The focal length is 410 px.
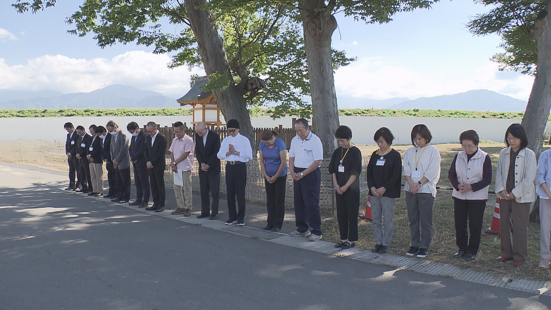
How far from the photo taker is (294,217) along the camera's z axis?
27.6ft

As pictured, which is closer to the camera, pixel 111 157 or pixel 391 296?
pixel 391 296

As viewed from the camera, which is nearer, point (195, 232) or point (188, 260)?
point (188, 260)

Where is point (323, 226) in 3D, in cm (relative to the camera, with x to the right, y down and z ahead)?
(87, 130, 748)

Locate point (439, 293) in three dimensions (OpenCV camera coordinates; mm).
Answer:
(1711, 1450, 4293)

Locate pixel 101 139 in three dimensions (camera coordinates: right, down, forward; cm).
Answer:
(-487, -44, 1148)

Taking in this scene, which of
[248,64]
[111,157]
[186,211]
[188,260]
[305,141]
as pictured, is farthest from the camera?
[248,64]

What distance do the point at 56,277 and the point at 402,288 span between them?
3937mm

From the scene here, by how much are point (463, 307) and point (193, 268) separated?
307 cm

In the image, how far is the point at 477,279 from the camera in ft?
15.4

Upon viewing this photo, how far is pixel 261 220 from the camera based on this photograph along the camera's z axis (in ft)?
26.8

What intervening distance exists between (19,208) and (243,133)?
6.35 metres

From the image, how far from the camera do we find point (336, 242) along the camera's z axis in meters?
6.45

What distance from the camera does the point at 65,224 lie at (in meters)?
7.65

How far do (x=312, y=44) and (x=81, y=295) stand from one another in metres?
7.05

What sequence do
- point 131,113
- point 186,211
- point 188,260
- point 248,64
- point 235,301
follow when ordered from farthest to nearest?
point 131,113 → point 248,64 → point 186,211 → point 188,260 → point 235,301

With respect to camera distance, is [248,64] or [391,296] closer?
[391,296]

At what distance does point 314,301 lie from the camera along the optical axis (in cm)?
411

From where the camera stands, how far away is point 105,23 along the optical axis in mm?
13539

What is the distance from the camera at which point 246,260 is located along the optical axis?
18.1ft

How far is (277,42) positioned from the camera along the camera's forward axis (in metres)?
14.8

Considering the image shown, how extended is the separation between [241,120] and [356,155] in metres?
7.25

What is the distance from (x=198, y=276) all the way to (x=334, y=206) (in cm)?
425
